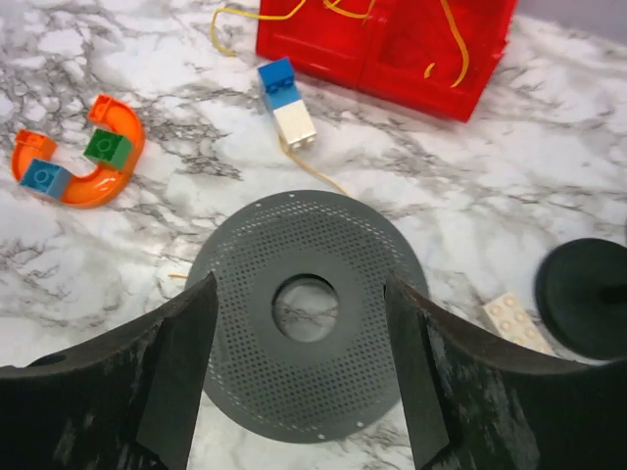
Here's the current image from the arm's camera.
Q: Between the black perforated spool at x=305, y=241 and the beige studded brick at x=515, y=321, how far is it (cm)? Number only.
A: 20.5
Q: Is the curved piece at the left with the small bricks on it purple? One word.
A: Orange
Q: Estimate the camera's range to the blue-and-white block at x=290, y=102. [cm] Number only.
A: 38.8
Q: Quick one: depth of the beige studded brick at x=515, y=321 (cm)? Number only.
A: 34.6
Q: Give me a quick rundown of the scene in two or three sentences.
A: A marble-patterned surface holds a big dark grey perforated disc with a hole in the middle, partly behind two black gripper fingers. Around it are toy bricks, a curved orange piece with bricks on it, and another dark round object at the right. A red open container sits at the top with yellowish strands in and around it.
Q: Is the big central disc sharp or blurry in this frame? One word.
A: Sharp
